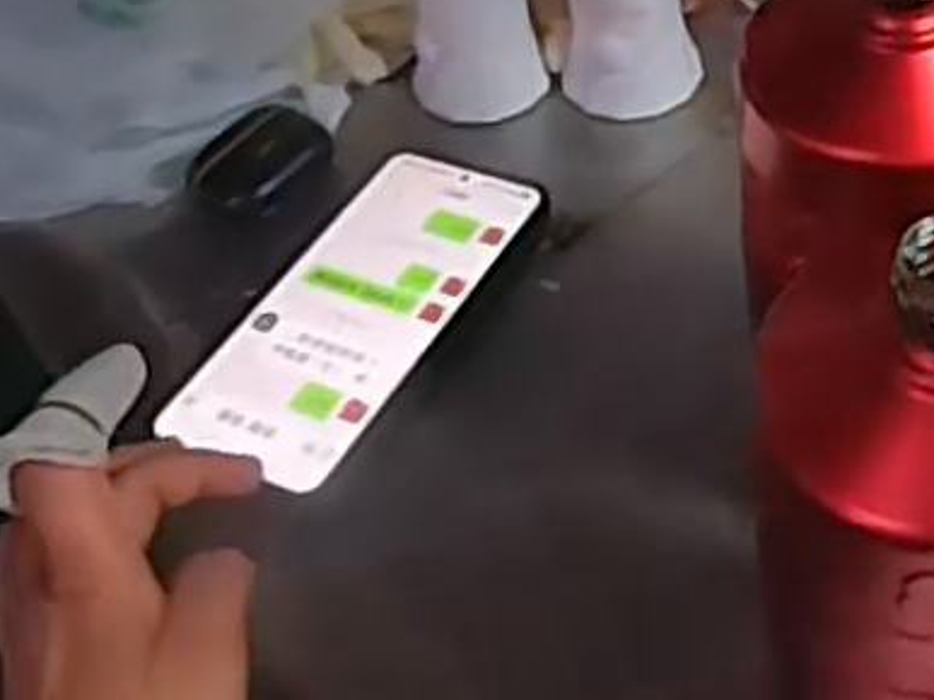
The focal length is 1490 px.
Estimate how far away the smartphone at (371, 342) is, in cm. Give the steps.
Edges: (152, 433), (543, 192)
Actual span across the view ≈ 17.3 cm
Apparent span = sqrt((543 - 152)^2 + (433 - 192)^2) = 459 px
Depth = focal length * actual span / apparent span = 1490 * 17.3 / 459 = 56.2 cm
